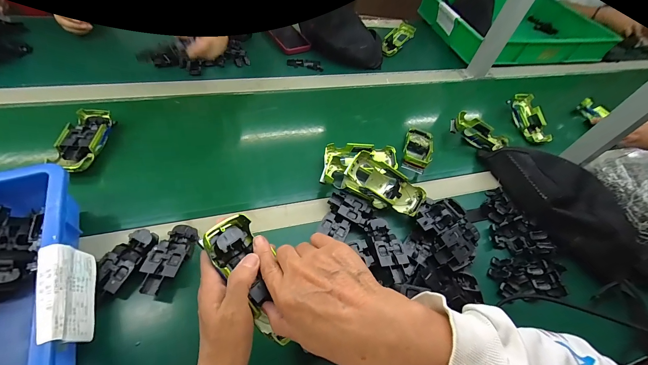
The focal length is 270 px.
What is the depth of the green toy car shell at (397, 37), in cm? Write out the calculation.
Edges: (383, 55), (413, 26)
Real size ≈ 12.4 cm
Apparent size = √((413 - 383)² + (55 - 26)²) = 42 px
Distance = focal length · real size / apparent size = 270 · 12.4 / 42 = 79.7 cm
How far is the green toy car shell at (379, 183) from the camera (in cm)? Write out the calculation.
Edges: (350, 163), (422, 203)
Real size ≈ 14.0 cm
Apparent size = √((422 - 350)² + (203 - 163)²) = 82 px
Distance = focal length · real size / apparent size = 270 · 14.0 / 82 = 46.1 cm
